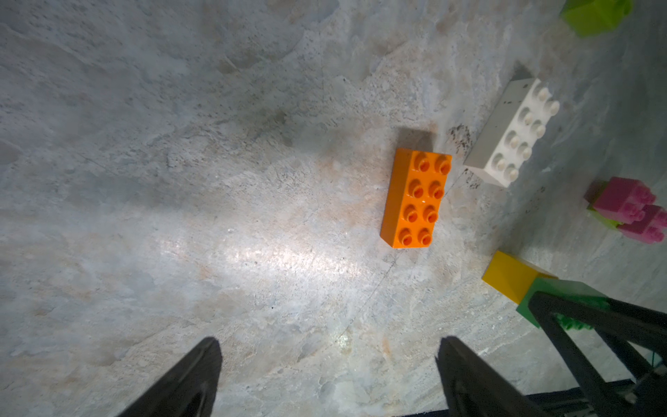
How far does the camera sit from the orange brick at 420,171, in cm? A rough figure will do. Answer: 15 cm, roughly.
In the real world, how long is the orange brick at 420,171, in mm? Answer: That's around 61 mm.
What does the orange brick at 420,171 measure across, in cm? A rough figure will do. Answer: It measures about 4 cm.
